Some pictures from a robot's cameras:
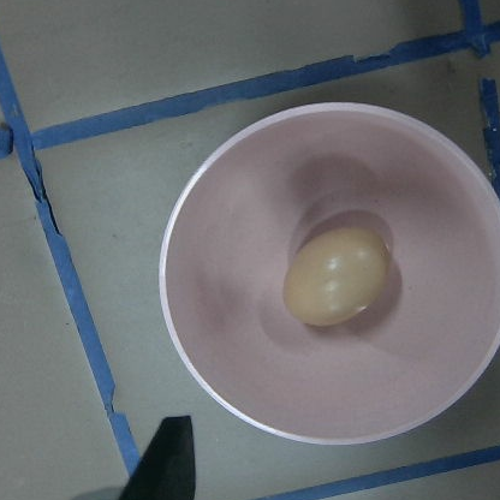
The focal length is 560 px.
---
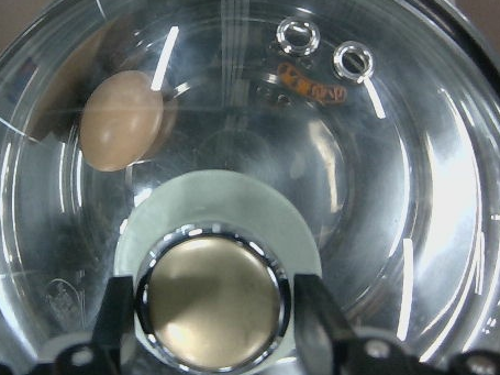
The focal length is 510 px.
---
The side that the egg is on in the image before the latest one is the right.
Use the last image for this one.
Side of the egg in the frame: left.
